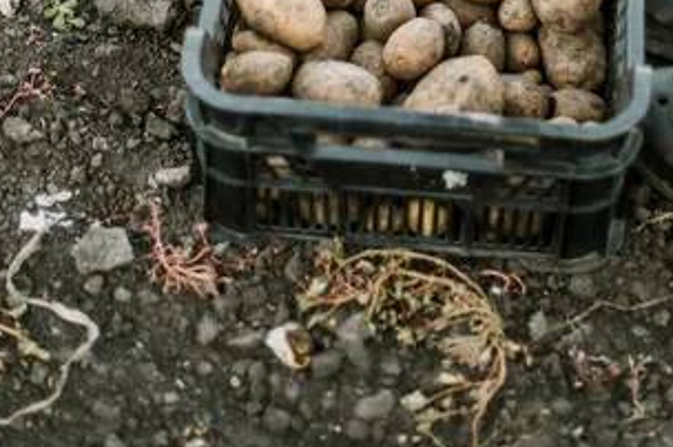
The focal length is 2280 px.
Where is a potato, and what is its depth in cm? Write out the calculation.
Position in the image: (459, 89)
Endpoints: (408, 96), (501, 82)
Size in the image = √((501 − 408)² + (96 − 82)²) = 94 px
True size ≈ 7.0 cm
Distance = focal length × true size / size in the image = 2280 × 7.0 / 94 = 169.8 cm
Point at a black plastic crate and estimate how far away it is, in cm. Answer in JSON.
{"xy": [428, 147], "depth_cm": 167.5}
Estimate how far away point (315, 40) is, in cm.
175.2
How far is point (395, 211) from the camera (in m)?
1.722
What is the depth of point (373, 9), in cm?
180.3
